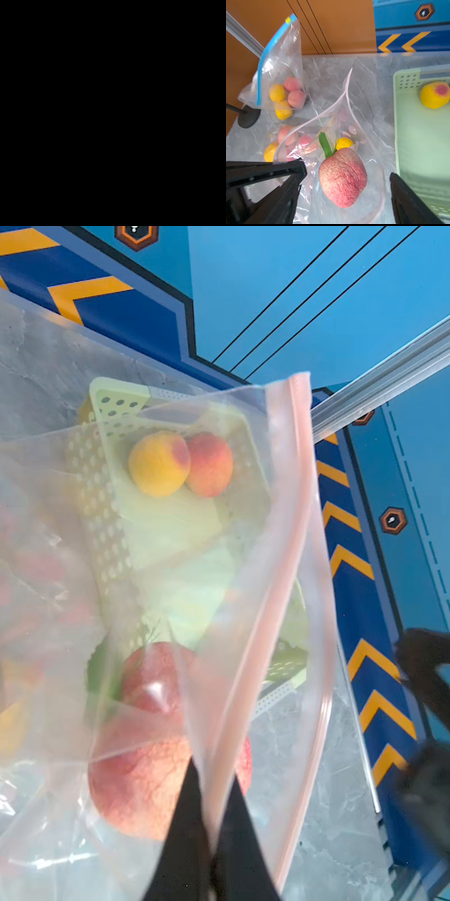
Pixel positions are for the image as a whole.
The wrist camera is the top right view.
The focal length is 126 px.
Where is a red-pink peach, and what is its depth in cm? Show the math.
Location: (343, 178)
Endpoints: (324, 192), (363, 164)
Span in the image = √((363 − 324)² + (192 − 164)²) = 48 px
Real span ≈ 6.0 cm
Distance from the camera = focal length × real span ÷ span in the image = 126 × 6.0 ÷ 48 = 15.8 cm
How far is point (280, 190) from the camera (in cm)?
7.6
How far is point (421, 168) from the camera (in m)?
0.304
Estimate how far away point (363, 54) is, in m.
0.496
